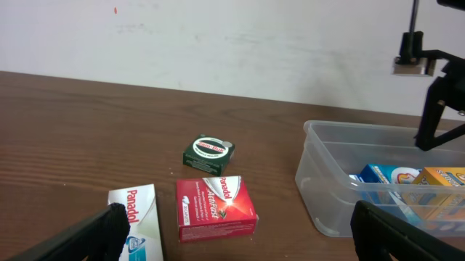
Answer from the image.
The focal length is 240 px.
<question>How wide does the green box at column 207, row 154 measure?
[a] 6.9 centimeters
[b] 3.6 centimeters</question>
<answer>a</answer>
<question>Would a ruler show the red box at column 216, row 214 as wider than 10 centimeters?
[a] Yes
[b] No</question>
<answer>b</answer>
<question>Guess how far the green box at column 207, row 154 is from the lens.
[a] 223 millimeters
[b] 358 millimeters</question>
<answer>b</answer>
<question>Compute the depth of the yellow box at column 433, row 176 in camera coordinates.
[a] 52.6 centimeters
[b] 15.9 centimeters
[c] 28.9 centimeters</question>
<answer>c</answer>
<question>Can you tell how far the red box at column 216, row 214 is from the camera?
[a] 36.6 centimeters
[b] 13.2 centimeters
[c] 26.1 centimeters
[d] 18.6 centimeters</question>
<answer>c</answer>
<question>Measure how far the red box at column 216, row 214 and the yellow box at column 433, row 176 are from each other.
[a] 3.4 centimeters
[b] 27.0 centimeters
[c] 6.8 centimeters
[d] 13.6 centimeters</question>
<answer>b</answer>
